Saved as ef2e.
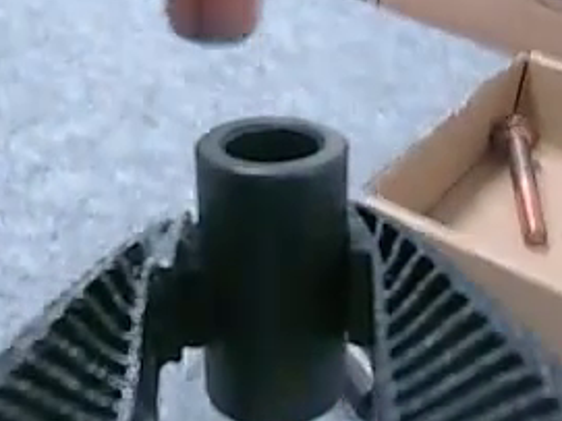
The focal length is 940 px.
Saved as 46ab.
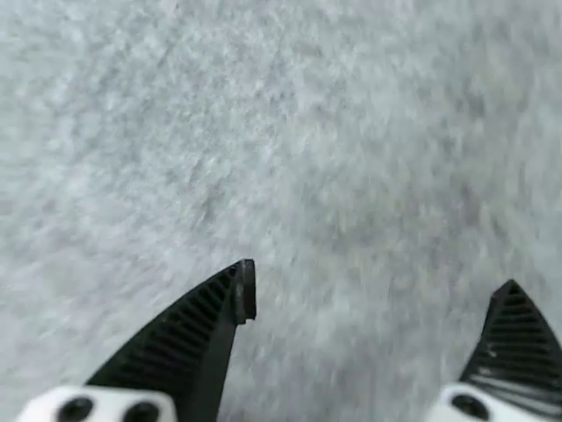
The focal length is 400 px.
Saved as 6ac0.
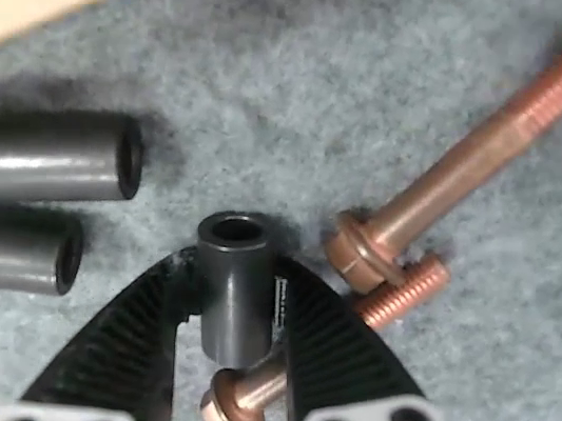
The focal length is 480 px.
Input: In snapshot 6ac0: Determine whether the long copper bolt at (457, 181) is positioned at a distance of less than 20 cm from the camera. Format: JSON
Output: {"answer": true}
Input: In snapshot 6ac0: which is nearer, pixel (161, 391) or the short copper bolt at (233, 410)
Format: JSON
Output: {"answer": "pixel (161, 391)"}
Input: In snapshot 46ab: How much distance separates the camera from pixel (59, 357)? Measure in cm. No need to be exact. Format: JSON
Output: {"answer_cm": 18}
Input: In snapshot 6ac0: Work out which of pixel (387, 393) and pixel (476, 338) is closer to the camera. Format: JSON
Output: {"answer": "pixel (387, 393)"}
